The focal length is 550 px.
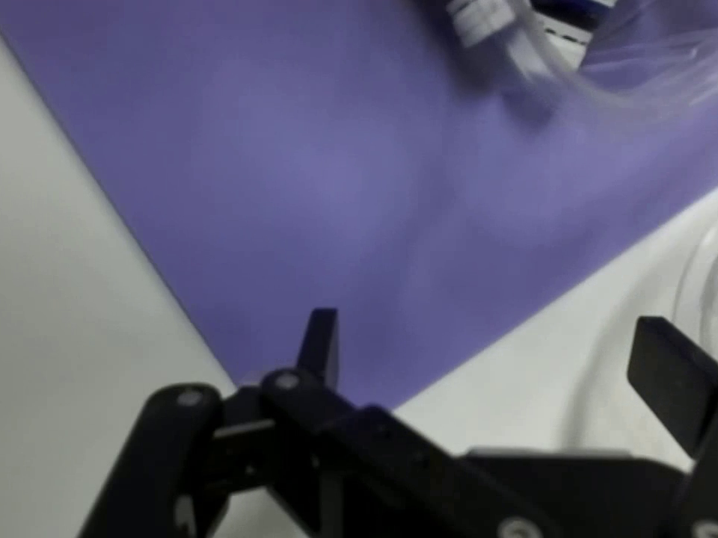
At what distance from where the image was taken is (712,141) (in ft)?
0.68

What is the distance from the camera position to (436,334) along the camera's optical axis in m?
0.19

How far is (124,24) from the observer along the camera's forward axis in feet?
0.51

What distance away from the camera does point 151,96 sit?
15.8cm

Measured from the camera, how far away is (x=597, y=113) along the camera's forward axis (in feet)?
0.64

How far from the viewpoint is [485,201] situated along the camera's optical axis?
18.6 centimetres

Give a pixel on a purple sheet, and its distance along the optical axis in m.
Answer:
[352,187], 0.174 m

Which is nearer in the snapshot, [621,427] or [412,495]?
[412,495]

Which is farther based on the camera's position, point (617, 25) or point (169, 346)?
point (617, 25)

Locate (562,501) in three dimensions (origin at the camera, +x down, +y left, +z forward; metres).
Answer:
(0.036, -0.032, 0.084)

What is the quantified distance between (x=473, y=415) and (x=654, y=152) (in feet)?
0.39

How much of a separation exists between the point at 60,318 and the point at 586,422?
0.595 ft

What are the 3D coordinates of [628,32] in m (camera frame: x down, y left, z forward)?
(-0.085, -0.097, 0.194)

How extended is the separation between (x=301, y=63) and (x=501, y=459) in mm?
127

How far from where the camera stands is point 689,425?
127 mm

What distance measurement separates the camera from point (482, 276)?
18.8 cm

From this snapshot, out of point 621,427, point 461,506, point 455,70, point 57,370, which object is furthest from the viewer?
point 621,427

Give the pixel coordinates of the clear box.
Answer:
(658,67)

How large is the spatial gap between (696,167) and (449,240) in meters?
0.11
